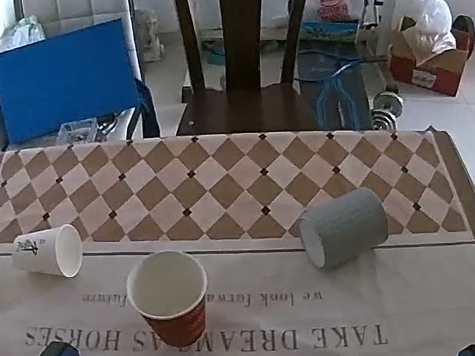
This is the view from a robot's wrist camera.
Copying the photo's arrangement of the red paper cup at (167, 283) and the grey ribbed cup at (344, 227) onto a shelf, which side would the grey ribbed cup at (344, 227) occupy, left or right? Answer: right
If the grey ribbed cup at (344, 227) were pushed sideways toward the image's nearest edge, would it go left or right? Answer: right
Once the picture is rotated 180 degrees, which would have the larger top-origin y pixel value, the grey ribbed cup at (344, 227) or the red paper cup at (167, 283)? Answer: the grey ribbed cup
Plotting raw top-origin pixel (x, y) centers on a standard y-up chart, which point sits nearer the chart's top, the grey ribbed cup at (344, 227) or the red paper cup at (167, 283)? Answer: the red paper cup
